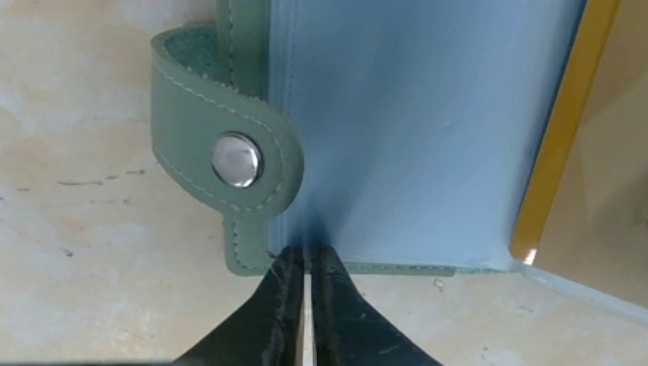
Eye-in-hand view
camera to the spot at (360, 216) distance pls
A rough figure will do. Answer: approximately 15 cm
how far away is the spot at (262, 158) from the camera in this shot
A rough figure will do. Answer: approximately 10 cm
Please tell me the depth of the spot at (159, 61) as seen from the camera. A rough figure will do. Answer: approximately 11 cm
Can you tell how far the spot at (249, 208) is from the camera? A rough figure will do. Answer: approximately 11 cm
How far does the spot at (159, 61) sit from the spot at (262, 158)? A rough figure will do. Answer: approximately 3 cm
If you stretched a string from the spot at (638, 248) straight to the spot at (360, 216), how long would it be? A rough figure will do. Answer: approximately 6 cm
